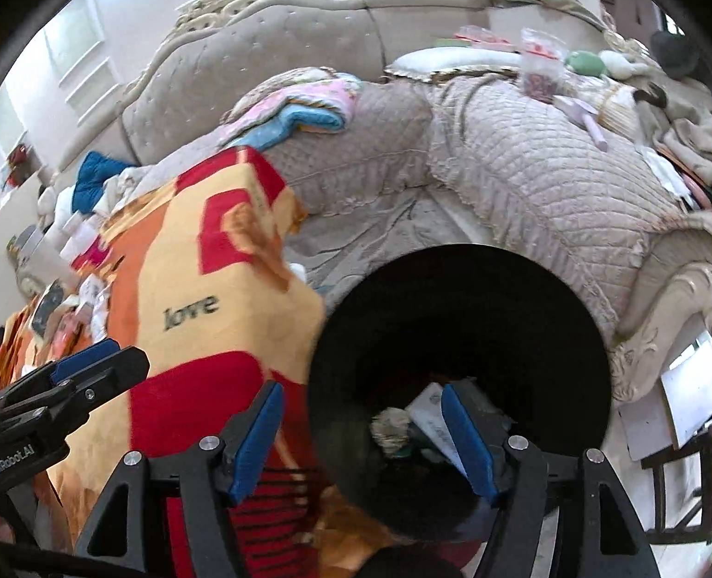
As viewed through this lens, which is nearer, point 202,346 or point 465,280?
point 202,346

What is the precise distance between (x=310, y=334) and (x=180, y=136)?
5.051 feet

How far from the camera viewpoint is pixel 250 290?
221 millimetres

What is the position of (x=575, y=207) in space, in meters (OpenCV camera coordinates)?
(0.416, -0.167, 0.410)

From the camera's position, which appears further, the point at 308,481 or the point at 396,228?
the point at 396,228

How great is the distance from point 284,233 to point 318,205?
531mm

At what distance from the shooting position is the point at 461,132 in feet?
2.563

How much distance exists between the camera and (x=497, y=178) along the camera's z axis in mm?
664

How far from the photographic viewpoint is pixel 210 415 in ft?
0.486

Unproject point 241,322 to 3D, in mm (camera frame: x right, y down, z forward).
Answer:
(-84, 23, 195)

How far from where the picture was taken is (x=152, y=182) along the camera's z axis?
0.909 m

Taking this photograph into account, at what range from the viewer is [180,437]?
0.136 m

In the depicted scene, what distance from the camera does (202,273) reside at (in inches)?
8.99

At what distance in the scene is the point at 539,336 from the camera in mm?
193

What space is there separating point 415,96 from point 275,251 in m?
0.971

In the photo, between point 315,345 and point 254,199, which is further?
point 254,199

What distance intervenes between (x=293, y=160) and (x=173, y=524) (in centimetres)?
99.7

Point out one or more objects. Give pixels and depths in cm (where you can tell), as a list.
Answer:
- white medicine box [430,415]
- round black bin [458,318]: 23.8 cm
- crumpled wad [391,431]
